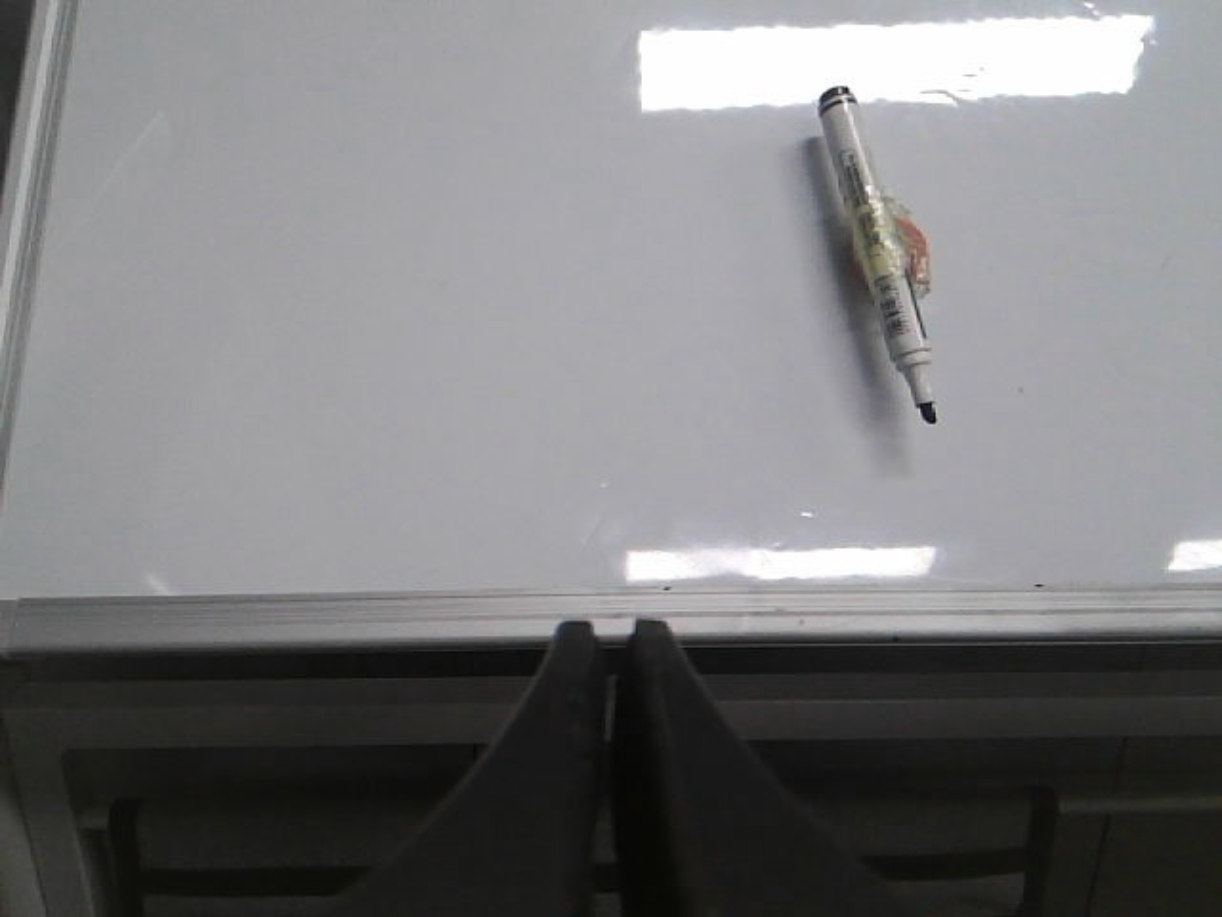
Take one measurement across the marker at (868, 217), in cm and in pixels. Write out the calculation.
Physical size ≈ 13.4 cm
Edges: (826, 91), (935, 418)
Size in the image = sqrt((935 - 826)^2 + (418 - 91)^2) = 345 px
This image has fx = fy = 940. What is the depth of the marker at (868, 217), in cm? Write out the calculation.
Distance = focal length * physical size / size in the image = 940 * 13.4 / 345 = 36.5 cm
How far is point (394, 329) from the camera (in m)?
0.36
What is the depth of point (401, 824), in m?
0.40
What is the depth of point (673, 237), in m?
0.38
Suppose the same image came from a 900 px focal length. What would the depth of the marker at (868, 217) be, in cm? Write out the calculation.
Distance = focal length * physical size / size in the image = 900 * 13.4 / 345 = 35.0 cm
